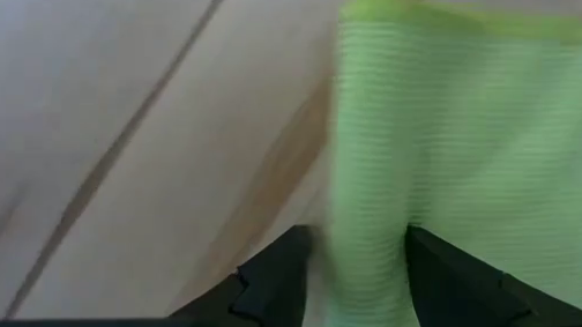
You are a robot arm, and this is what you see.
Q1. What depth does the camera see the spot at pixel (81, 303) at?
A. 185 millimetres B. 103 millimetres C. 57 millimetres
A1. B

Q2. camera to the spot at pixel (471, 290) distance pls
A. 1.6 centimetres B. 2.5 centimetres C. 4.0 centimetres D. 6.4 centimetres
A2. D

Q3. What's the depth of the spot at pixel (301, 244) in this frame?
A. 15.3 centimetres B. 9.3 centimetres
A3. B

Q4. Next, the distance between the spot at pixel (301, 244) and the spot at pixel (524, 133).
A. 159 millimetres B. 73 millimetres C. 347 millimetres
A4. B

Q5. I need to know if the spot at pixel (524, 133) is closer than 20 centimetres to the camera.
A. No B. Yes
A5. B

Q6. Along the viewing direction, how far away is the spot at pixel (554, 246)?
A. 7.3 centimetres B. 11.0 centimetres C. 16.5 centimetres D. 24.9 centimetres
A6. B

